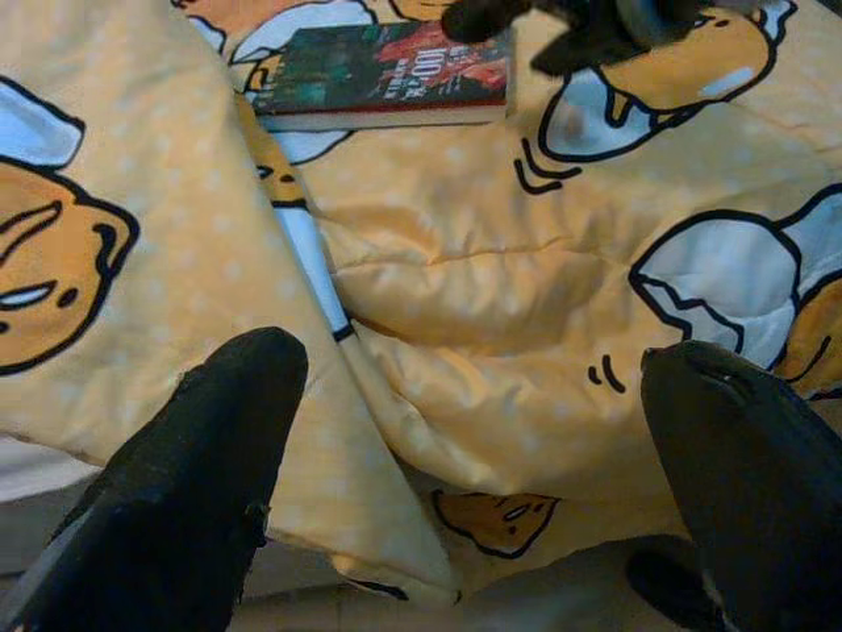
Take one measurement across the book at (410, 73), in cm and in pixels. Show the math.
Actual size ≈ 19.5 cm
Edges: (266, 80), (508, 69)
Size in pixels = √((508 − 266)² + (80 − 69)²) = 242 px
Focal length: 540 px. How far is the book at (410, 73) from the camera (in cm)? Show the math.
Distance from the camera = focal length × actual size / size in pixels = 540 × 19.5 / 242 = 43.5 cm
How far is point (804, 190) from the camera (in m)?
0.336
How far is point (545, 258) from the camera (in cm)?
32.8
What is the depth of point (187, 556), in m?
0.062
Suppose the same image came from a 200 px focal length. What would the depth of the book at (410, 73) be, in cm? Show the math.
Distance from the camera = focal length × actual size / size in pixels = 200 × 19.5 / 242 = 16.1 cm
